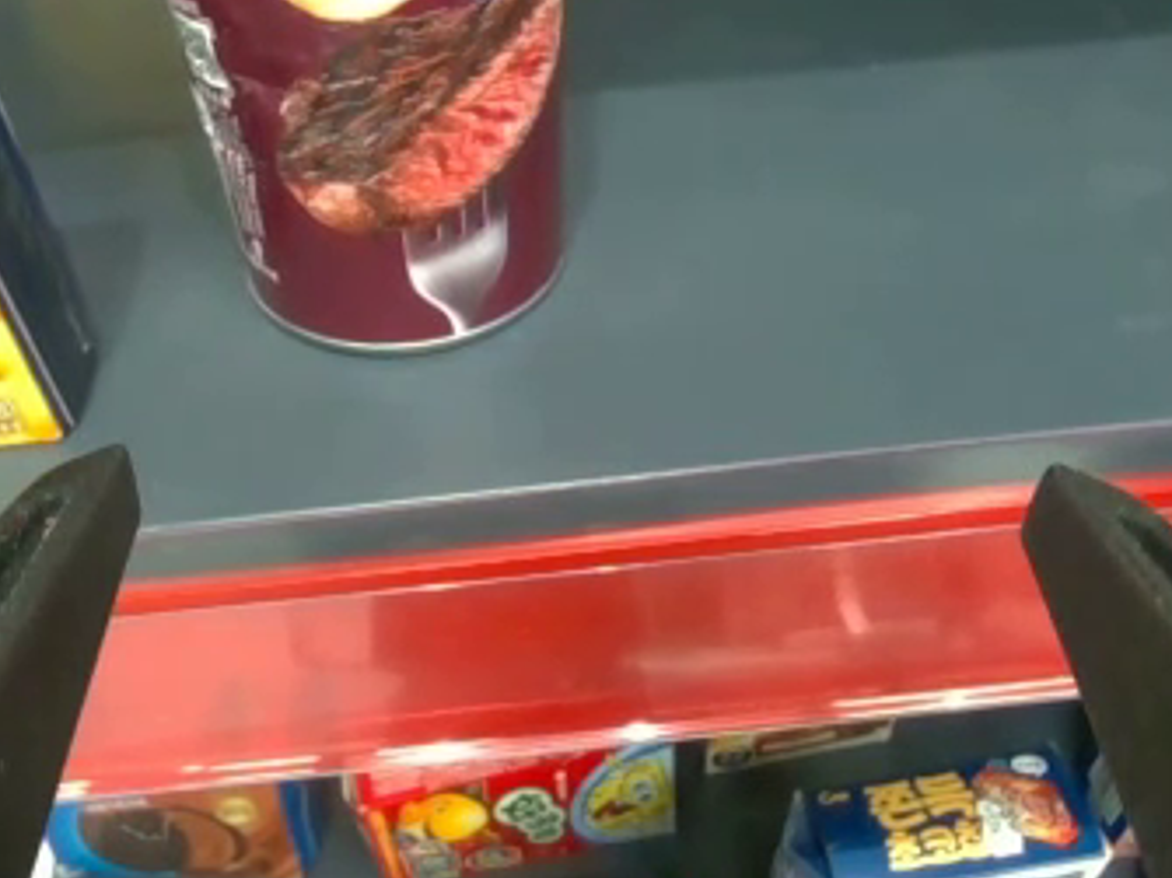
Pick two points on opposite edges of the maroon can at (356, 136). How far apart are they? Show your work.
Real size ≈ 6.0 cm
Edges: (208, 136), (558, 136)
Size in pixels = 558 − 208 = 350 px
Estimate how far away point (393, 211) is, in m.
0.19
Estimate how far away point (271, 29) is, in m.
0.17
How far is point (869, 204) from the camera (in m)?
0.24
